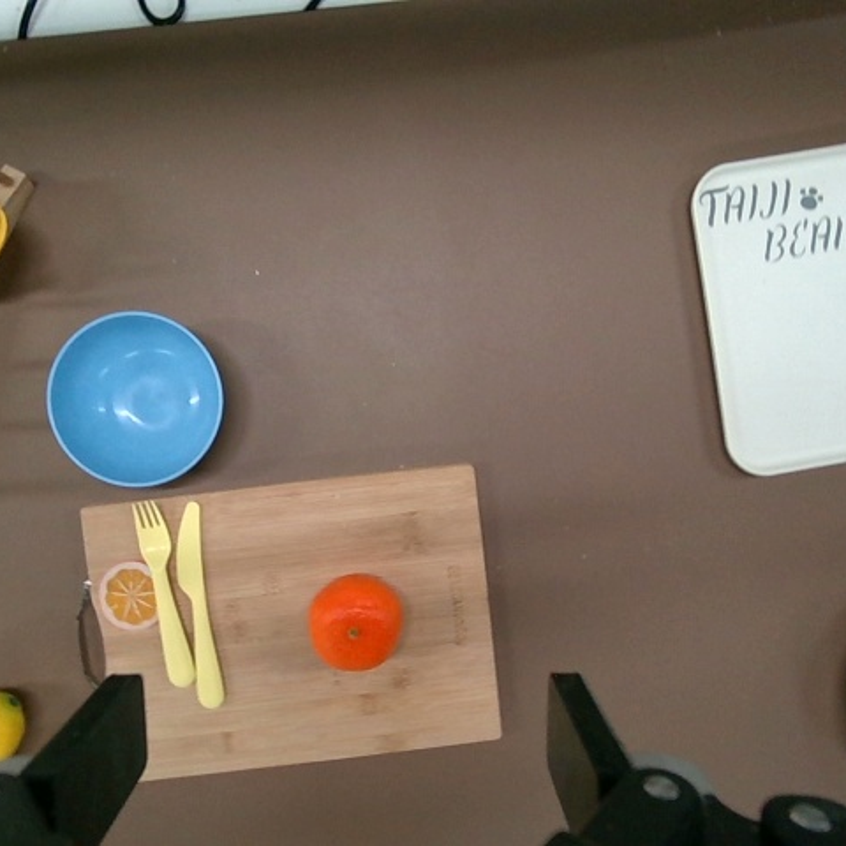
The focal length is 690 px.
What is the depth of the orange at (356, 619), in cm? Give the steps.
Actual span ≈ 7.1 cm
Endpoints: (356, 575), (356, 670)
Span in pixels = 670 − 575 = 95 px
Distance = focal length × actual span / span in pixels = 690 × 7.1 / 95 = 51.6 cm
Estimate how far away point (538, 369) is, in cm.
58.2
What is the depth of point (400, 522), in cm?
57.0
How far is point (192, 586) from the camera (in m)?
0.564
